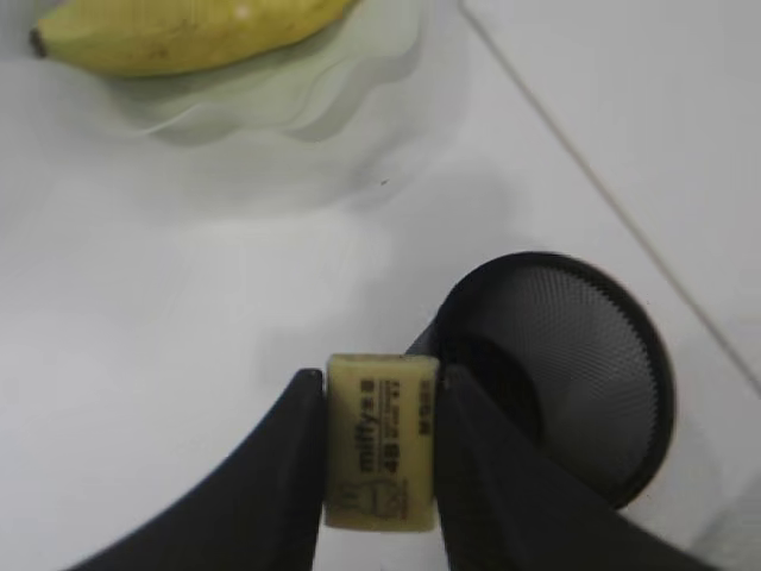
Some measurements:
Seen from the camera, the pale yellow eraser lies at a depth of 0.11 meters.
A gripper closing on the pale yellow eraser needs an opening of about 0.02 meters.
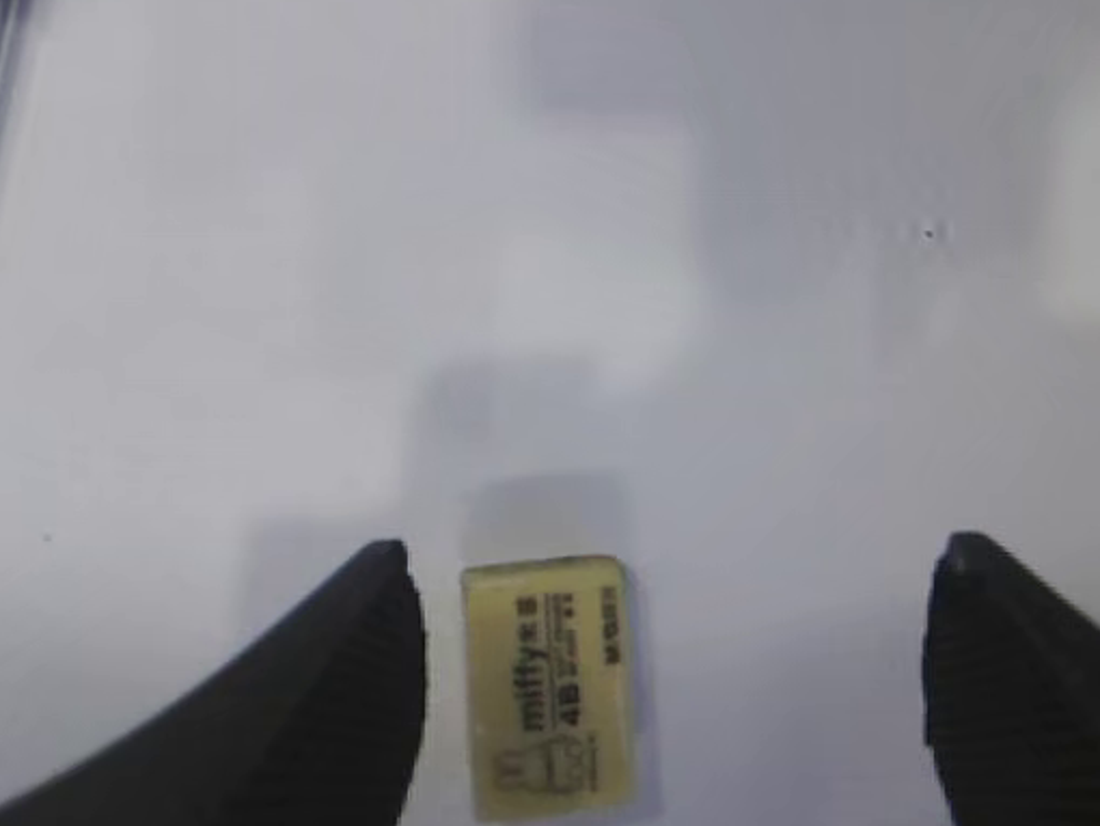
Seen from the camera, the eraser lies at a depth of 0.14 meters.
A gripper closing on the eraser needs an opening of about 0.02 meters.
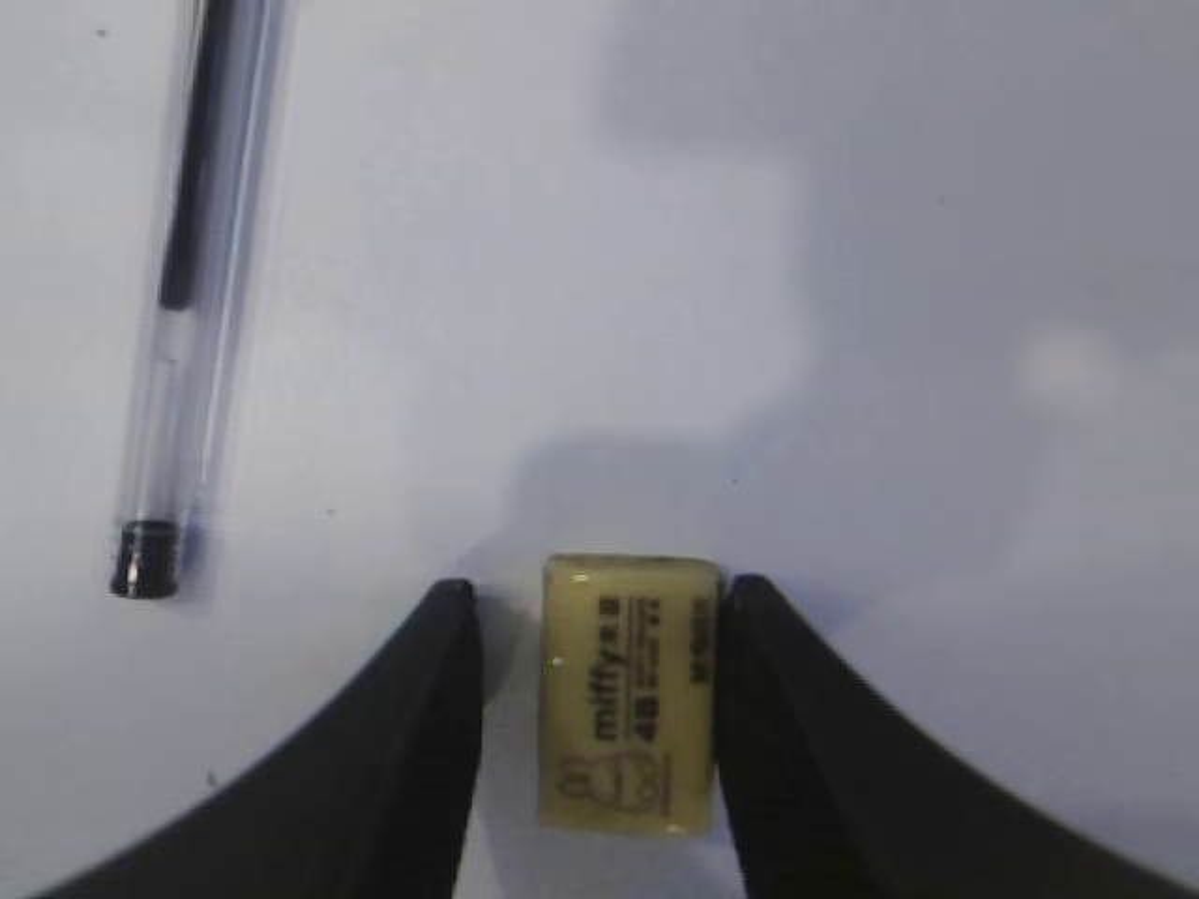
Seen from the camera, the yellowish eraser lies at a depth of 0.11 meters.
A gripper closing on the yellowish eraser needs an opening of about 0.02 meters.
